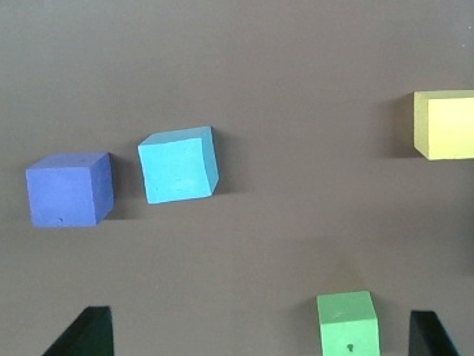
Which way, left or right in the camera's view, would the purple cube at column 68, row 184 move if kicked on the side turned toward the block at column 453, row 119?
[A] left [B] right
A
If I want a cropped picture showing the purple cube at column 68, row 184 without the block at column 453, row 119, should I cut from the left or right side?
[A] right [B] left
A
